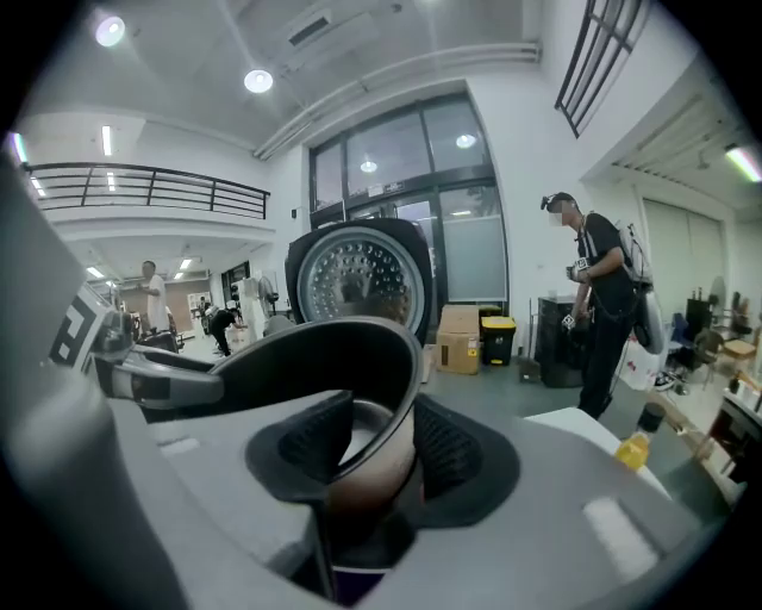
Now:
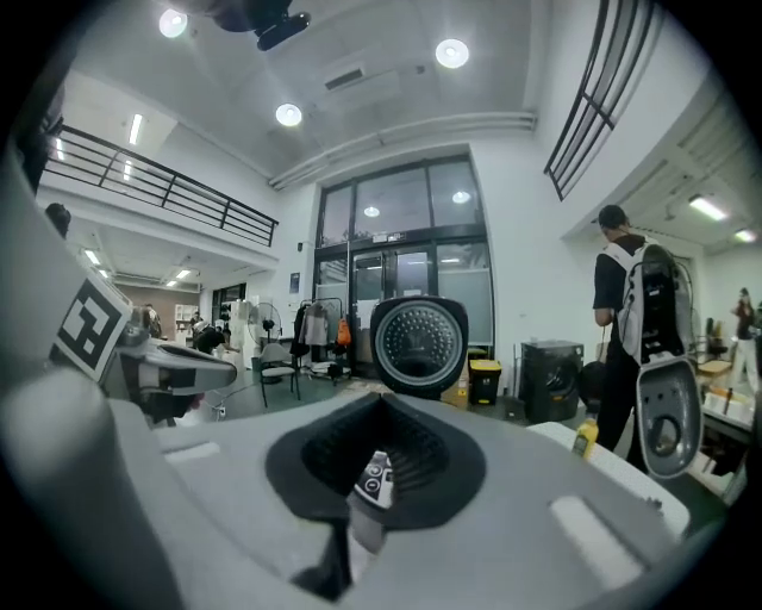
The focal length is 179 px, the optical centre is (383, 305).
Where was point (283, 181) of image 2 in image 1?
[268, 150]
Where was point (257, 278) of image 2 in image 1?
[258, 253]
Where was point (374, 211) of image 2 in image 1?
[371, 166]
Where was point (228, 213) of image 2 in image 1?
[215, 194]
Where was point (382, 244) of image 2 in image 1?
[379, 197]
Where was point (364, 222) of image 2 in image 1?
[361, 178]
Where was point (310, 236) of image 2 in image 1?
[303, 201]
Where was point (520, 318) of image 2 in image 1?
[538, 270]
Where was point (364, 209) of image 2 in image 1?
[360, 164]
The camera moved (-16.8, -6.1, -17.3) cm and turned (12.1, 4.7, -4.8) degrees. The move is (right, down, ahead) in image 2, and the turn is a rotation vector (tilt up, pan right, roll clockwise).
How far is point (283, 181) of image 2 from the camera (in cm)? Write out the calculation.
Match in image 1: (268, 150)
Lens distortion: too large to triangulate
Depth by eye ≈ 372.2 cm
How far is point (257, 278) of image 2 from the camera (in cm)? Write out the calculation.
Match in image 1: (258, 253)
Lens distortion: too large to triangulate
Depth by eye ≈ 410.9 cm
